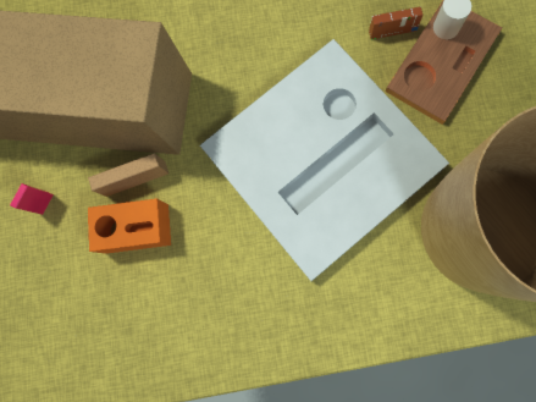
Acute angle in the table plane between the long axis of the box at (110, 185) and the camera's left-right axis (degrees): 20 degrees
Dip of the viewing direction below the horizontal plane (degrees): 80 degrees
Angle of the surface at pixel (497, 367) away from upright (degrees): 90 degrees
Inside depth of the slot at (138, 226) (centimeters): 1.4 centimetres
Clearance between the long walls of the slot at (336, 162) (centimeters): 3.1 centimetres
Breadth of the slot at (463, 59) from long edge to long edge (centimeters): 1.2 centimetres
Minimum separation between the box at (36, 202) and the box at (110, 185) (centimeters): 5.3 centimetres
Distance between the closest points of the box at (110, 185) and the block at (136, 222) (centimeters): 1.6 centimetres
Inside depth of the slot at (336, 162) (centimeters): 1.7 centimetres
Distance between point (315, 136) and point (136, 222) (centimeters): 19.7 centimetres
